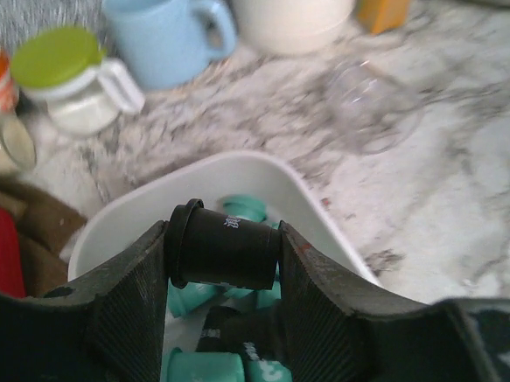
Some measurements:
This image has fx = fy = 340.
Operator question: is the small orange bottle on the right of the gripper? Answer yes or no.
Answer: Yes
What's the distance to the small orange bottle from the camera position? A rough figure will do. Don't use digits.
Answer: Three hundred fifty millimetres
